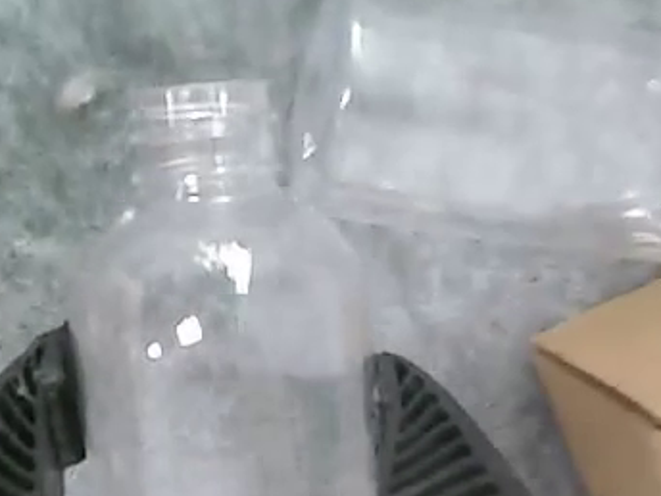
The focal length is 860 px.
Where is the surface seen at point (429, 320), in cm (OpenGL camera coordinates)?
(2.1, -1.5, -18.6)

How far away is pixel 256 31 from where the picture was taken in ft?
0.561

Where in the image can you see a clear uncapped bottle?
[210,329]

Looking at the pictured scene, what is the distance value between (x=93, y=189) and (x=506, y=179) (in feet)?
0.281

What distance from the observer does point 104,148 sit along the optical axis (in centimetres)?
16.9

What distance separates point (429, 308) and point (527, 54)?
0.185 feet

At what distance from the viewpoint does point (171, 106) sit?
0.555 feet

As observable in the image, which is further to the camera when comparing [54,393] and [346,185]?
[346,185]

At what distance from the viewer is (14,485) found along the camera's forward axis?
0.097 meters

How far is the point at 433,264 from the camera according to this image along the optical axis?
0.185 meters

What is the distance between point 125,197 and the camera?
170 mm

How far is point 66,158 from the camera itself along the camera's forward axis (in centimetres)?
16.8

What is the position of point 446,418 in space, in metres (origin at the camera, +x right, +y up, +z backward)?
(0.015, -0.023, -0.118)

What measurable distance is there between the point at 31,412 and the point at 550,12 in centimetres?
13.1

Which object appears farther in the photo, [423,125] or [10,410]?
[423,125]

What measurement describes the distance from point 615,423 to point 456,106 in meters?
0.069

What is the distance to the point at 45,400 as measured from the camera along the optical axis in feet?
0.369
